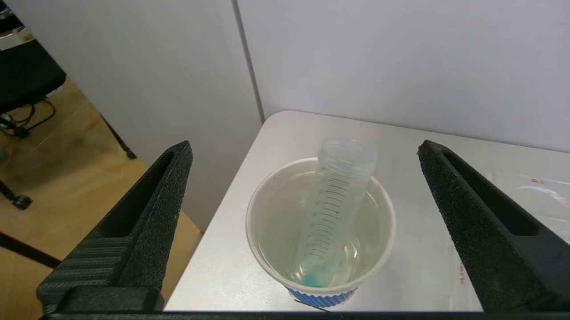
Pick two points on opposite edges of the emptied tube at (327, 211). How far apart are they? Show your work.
Real size ≈ 2.9 cm
Edge pixels: (308, 207), (354, 218)
Apparent size = sqrt((354 - 308)^2 + (218 - 207)^2) = 47 px
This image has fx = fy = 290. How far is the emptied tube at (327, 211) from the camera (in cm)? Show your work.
Distance from the camera = focal length * real size / apparent size = 290 * 2.9 / 47 = 17.9 cm
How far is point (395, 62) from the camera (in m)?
0.26
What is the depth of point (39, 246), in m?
1.23
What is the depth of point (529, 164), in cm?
25.9
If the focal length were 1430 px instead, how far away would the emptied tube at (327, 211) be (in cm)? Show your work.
Distance from the camera = focal length * real size / apparent size = 1430 * 2.9 / 47 = 88.2 cm
